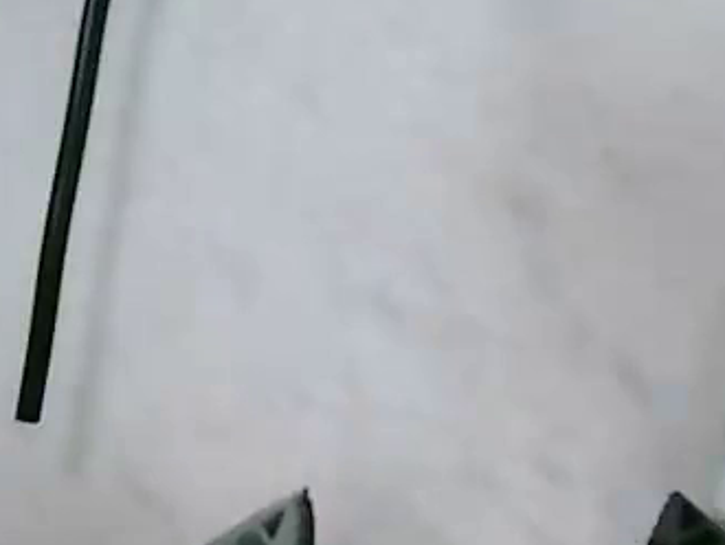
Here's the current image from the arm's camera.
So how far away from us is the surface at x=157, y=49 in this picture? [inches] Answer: 7.7
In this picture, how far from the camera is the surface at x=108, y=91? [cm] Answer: 19.9
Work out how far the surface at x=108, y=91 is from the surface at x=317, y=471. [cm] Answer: 8.5
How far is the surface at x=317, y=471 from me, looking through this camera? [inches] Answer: 7.7
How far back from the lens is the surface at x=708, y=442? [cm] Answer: 17.9
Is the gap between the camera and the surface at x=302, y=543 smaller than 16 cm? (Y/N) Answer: Y
